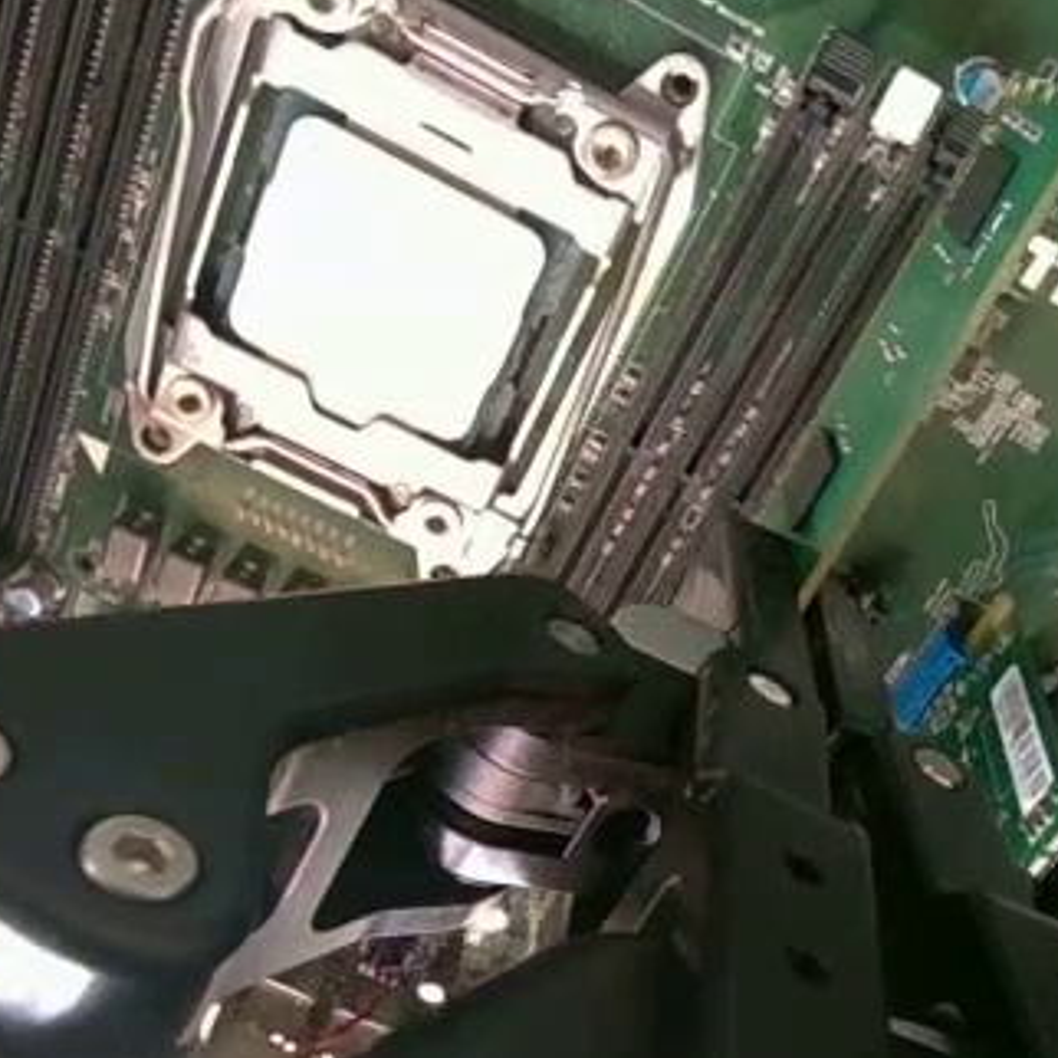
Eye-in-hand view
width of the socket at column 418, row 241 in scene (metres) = 0.08
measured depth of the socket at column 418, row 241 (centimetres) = 20
